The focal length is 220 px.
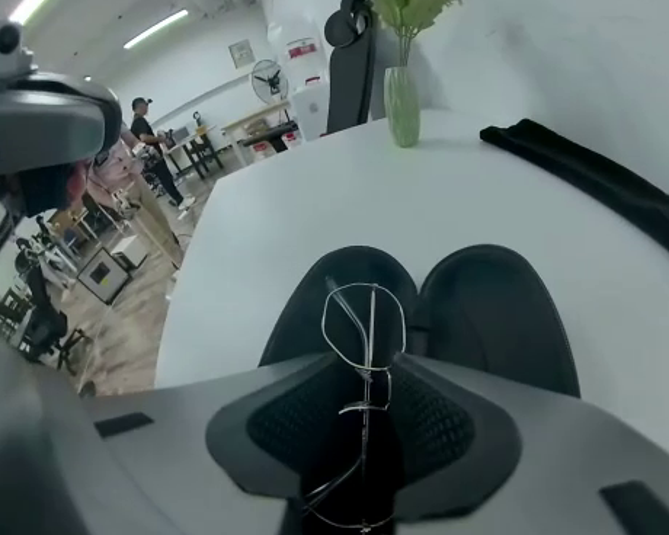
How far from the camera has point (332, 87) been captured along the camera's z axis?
2.471ft

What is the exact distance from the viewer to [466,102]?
1.179ft

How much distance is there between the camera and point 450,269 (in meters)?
0.124

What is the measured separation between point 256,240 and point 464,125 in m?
0.424

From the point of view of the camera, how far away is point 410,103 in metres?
0.261

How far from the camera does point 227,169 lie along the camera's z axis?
353.1 centimetres

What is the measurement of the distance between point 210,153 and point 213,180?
1046 mm

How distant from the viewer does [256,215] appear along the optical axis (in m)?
0.299

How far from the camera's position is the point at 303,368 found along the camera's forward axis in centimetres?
9.6

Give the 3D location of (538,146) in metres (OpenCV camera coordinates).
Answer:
(0.287, -0.172, 0.206)

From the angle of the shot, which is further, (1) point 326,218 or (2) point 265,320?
(1) point 326,218

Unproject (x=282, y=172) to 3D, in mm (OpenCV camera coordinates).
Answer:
(-99, -174, 388)

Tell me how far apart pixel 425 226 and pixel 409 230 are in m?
0.016

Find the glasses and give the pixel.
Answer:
(364, 403)

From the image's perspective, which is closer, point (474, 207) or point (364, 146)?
point (474, 207)

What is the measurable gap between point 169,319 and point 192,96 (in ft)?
19.338

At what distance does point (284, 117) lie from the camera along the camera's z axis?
125.65 inches

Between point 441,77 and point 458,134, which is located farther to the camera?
point 441,77
